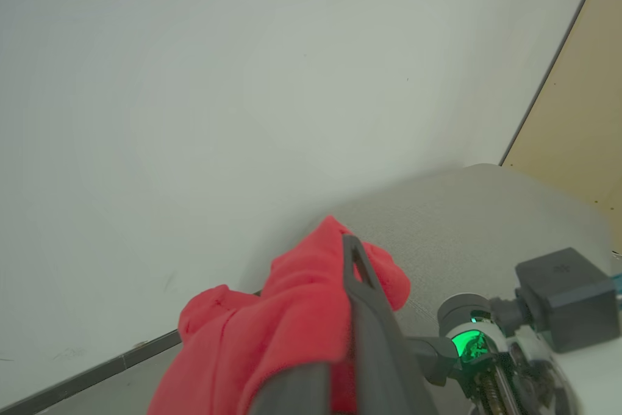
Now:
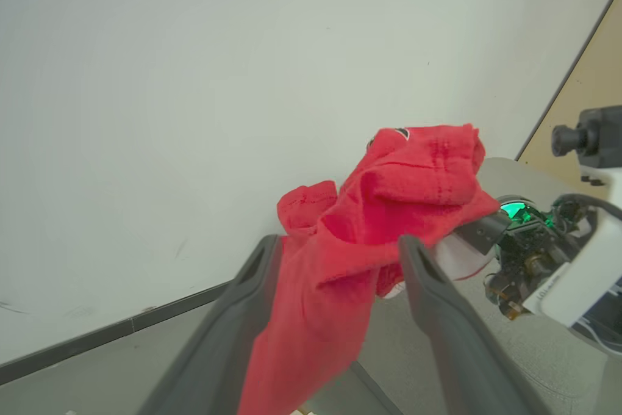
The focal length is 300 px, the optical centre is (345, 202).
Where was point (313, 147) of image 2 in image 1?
[299, 168]
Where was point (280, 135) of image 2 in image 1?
[264, 158]
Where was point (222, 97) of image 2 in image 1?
[202, 127]
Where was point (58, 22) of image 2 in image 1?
[25, 67]
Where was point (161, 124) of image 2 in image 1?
[139, 160]
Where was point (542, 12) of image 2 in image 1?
[517, 17]
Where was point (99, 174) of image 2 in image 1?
[78, 215]
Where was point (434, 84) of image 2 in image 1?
[416, 95]
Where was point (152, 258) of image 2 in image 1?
[140, 293]
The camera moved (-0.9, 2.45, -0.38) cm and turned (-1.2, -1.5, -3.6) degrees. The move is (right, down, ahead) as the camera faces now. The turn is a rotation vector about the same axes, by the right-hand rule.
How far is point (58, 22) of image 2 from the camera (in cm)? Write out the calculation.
In image 1: (25, 67)
Lens distortion: too large to triangulate
Estimated depth ≈ 28.7 cm
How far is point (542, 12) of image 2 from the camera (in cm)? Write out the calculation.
In image 1: (517, 17)
Lens distortion: too large to triangulate
Estimated depth ≈ 100.6 cm
